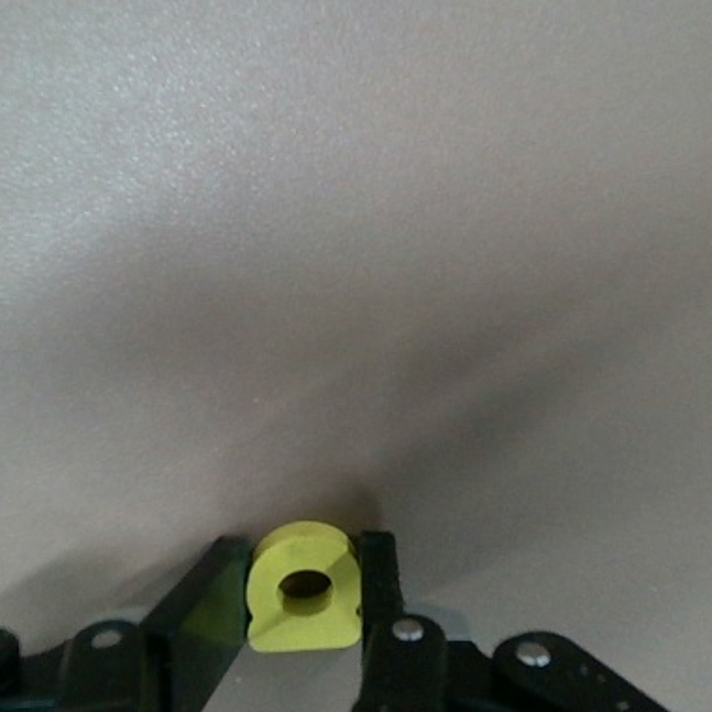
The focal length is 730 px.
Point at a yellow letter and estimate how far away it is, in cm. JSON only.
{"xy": [300, 587], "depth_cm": 15.3}
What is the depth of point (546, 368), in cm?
16.1
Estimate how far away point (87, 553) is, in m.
0.151
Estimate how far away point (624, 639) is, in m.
0.171
